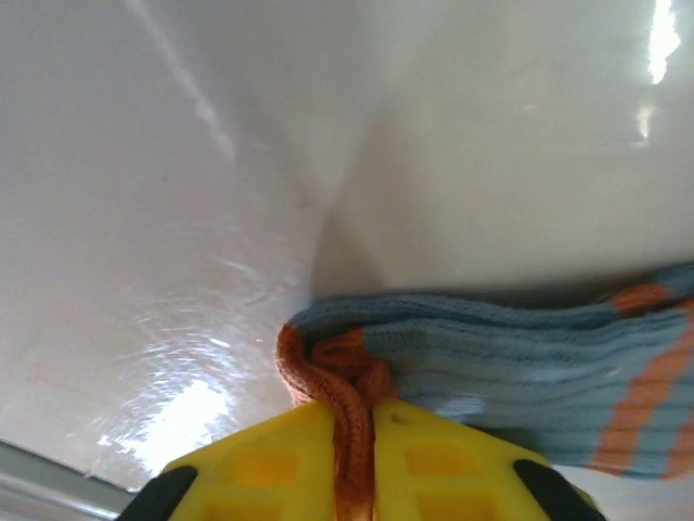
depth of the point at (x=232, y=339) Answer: 0.097 m
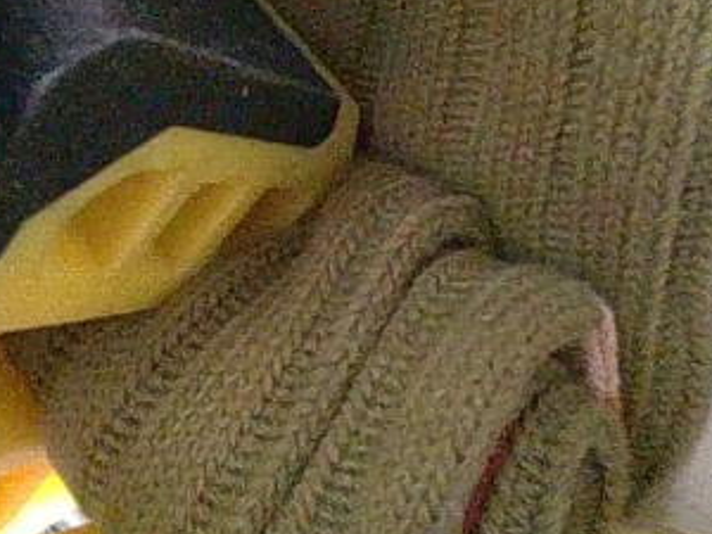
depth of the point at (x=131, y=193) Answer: 0.068 m
